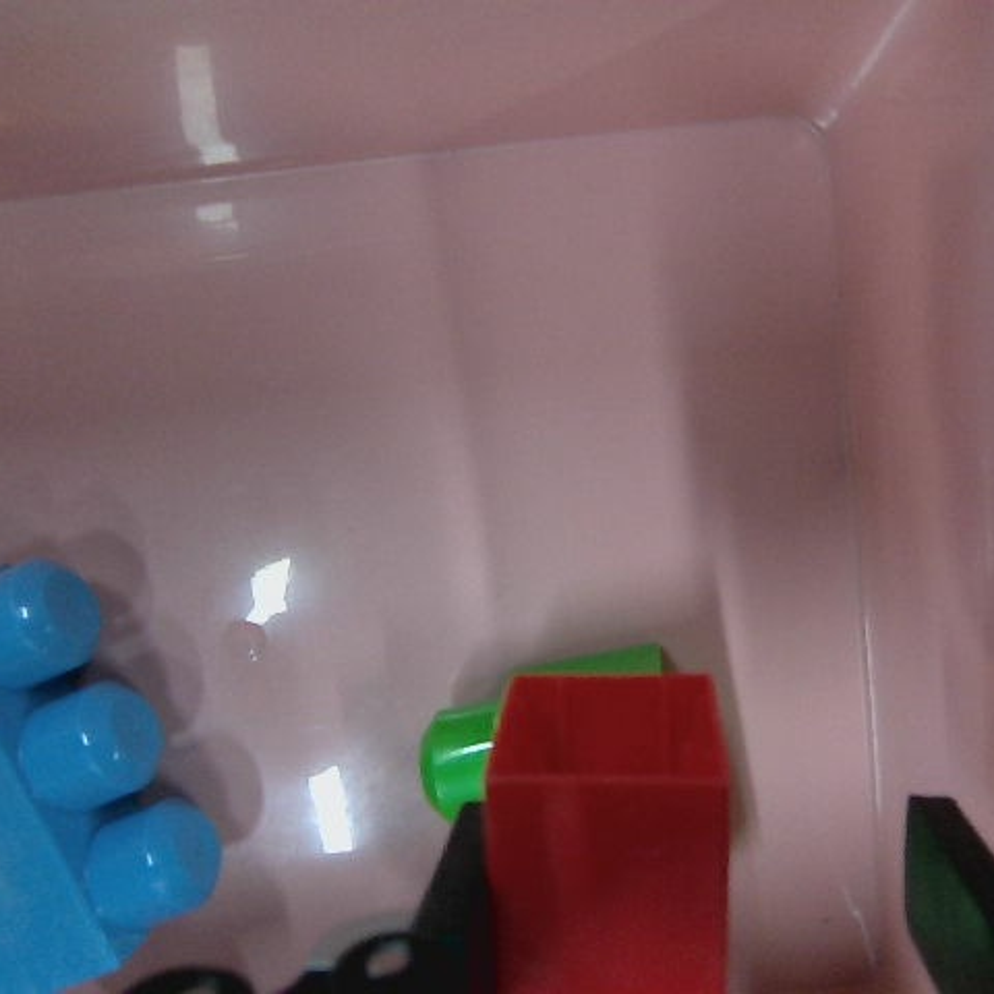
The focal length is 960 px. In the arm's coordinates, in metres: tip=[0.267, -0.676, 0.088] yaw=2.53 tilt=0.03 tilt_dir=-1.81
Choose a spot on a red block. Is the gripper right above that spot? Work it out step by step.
Red block: at (609, 781)
Where the gripper would land: (704, 843)
Gap right in the picture ≈ -0.015 m
Gap up in the picture ≈ 0.019 m
Picture right, in the arm's axes = (cos(yaw), sin(yaw)) = (cos(2.53), sin(2.53)) = (-0.819, 0.574)
Picture up, in the arm's axes = (-sin(yaw), cos(yaw)) = (-0.574, -0.819)
Move = gap right * picture right + gap up * picture up = -0.015 * (-0.819, 0.574) + 0.019 * (-0.574, -0.819) = (0.001, -0.024) m
Goal = tip + move = (0.267, -0.676) + (0.001, -0.024) = (0.268, -0.700) m
Length of the move = sqrt(0.001^2 + (-0.024)^2) = 0.024 m
Lined up (within 0.02 m)? 0.024 >= 0.02, so no
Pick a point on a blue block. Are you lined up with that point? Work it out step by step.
Blue block: at (75, 868)
Where the gripper would land: (704, 843)
Gap right in the picture ≈ -0.141 m
Gap up in the picture ≈ -0.028 m
Picture right, in the arm's axes = (cos(yaw), sin(yaw)) = (cos(2.53), sin(2.53)) = (-0.819, 0.574)
Picture up, in the arm's axes = (-sin(yaw), cos(yaw)) = (-0.574, -0.819)
Move = gap right * picture right + gap up * picture up = -0.141 * (-0.819, 0.574) + (-0.028) * (-0.574, -0.819) = (0.132, -0.058) m
Goal = tip + move = (0.267, -0.676) + (0.132, -0.058) = (0.399, -0.734) m
Length of the move = sqrt(0.132^2 + (-0.058)^2) = 0.144 m
Lined up (within 0.02 m)? 0.144 >= 0.02, so no
